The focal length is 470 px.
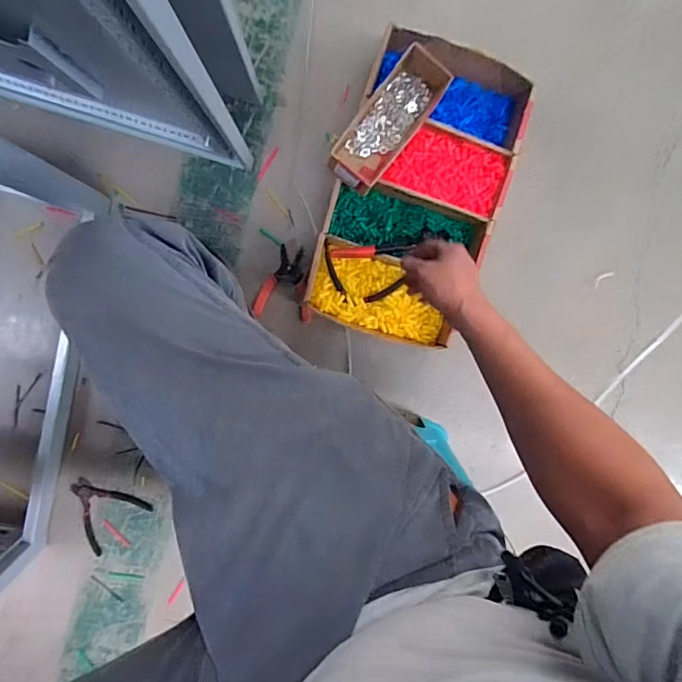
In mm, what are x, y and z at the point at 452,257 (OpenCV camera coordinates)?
(126, -95, 533)

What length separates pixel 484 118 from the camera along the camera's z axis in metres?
0.906

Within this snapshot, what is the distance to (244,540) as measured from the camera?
1.242 ft

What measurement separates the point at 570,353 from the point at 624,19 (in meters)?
0.677

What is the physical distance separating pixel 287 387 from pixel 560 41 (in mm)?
984

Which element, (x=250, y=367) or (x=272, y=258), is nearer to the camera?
(x=250, y=367)

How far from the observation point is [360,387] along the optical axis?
428 millimetres

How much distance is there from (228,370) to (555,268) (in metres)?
0.862

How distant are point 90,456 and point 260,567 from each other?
689 mm

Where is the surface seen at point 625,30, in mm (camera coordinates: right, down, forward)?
(572, -624, 947)

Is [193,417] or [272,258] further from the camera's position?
[272,258]

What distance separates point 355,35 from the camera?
88.4 cm

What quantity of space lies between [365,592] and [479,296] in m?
0.300

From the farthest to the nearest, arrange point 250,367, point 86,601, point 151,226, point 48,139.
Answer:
point 86,601 > point 48,139 > point 151,226 > point 250,367

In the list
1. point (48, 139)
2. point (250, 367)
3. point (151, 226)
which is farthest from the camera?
point (48, 139)

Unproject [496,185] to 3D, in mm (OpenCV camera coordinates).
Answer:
(285, -286, 863)

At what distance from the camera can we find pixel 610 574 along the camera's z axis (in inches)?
10.00

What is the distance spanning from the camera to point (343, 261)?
873mm

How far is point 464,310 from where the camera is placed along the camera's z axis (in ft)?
1.630

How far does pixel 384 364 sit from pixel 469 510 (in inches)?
21.94

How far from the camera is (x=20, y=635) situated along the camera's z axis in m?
0.979

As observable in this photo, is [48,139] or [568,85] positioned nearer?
[48,139]

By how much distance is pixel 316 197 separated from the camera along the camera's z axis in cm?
92.3
